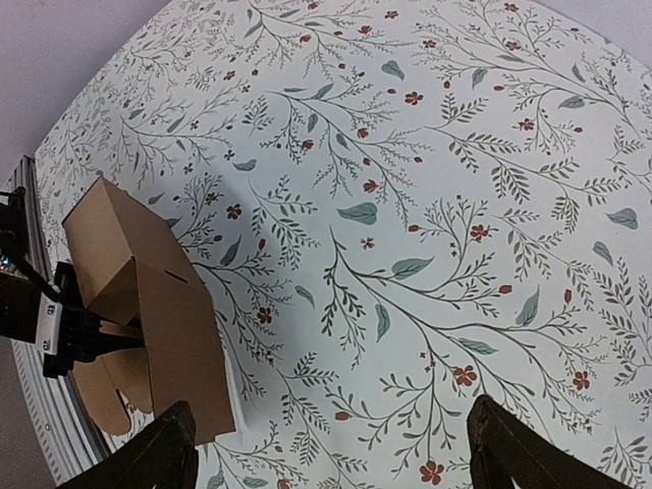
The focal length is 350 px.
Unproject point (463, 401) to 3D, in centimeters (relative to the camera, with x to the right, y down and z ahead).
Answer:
(9.5, 11.1, 21.4)

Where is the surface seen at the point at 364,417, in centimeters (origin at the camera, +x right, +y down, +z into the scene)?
(2.7, 12.7, 23.1)

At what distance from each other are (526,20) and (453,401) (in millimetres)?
392

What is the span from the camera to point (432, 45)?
31.4cm

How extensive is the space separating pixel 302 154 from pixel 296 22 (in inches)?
8.56

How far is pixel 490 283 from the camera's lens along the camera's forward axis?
233 mm

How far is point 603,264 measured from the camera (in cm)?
20.7

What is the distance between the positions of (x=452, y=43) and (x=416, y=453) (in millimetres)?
378

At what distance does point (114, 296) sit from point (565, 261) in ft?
1.114

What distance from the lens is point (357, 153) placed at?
299mm

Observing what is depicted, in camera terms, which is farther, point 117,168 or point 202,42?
point 202,42

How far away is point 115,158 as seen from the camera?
41.9cm

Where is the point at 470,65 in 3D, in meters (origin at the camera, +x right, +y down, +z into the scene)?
(0.141, -0.175, 0.294)

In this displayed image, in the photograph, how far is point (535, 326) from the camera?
0.213 metres

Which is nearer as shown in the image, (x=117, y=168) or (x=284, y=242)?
(x=284, y=242)

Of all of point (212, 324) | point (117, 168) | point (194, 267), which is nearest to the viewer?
point (212, 324)

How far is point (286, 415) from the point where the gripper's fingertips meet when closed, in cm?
17.8

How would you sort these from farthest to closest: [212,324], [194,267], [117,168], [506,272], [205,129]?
[117,168], [205,129], [194,267], [212,324], [506,272]

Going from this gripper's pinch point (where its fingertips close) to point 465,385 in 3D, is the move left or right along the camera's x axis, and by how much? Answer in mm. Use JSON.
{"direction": "right", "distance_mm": 95}

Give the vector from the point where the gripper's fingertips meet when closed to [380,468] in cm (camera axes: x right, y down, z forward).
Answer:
(3.7, 11.1, 12.1)

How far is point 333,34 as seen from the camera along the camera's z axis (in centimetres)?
36.2

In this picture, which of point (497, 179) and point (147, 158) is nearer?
point (497, 179)

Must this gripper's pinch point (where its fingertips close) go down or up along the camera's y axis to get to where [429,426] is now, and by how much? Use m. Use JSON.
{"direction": "down", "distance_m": 0.077}

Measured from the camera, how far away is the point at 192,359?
0.236 m

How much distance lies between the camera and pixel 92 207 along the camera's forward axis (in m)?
0.246

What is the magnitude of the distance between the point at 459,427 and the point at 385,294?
113 mm

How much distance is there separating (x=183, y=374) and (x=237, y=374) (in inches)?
2.29
